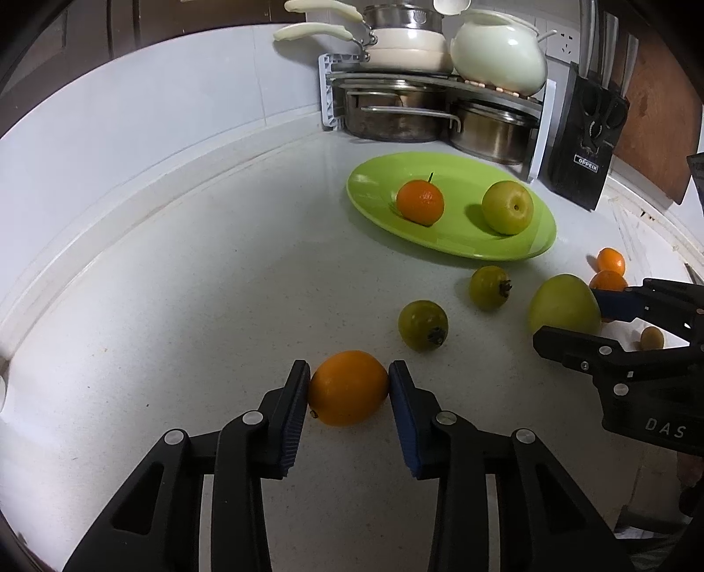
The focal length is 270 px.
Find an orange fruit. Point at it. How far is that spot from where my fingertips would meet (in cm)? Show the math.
Where the fingertips would meet: pixel (348, 369), depth ~ 13.1 cm
Orange fruit: pixel (348, 387), depth ~ 10.4 cm
Ahead = object depth - fingertip depth = 10.4 - 13.1 = -2.7 cm
Right of the fingertips ~ 0.0 cm
Down from the fingertips ~ 0.1 cm
Distance = sqrt(ahead**2 + right**2 + down**2) = sqrt((-2.7)**2 + 0.0**2 + 0.1**2) = 2.7 cm
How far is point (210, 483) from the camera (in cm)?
9.9
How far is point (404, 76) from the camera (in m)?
0.30
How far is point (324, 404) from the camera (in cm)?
10.3
